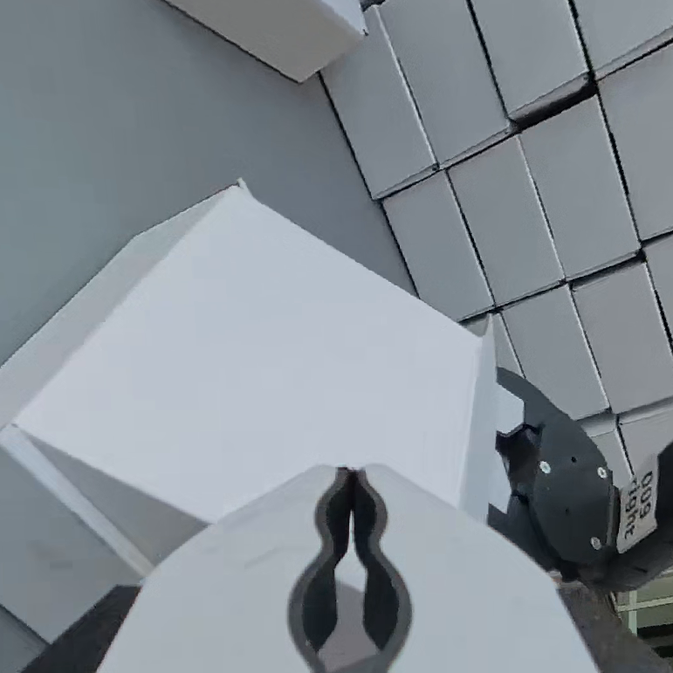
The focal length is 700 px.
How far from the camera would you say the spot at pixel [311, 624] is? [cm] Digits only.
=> 9.2
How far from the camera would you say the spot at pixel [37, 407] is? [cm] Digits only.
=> 15.6
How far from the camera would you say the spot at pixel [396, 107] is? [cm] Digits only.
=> 54.9
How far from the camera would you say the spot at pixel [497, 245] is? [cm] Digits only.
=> 55.6
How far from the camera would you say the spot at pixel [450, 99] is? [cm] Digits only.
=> 53.4
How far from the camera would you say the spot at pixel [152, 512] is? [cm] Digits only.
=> 15.6
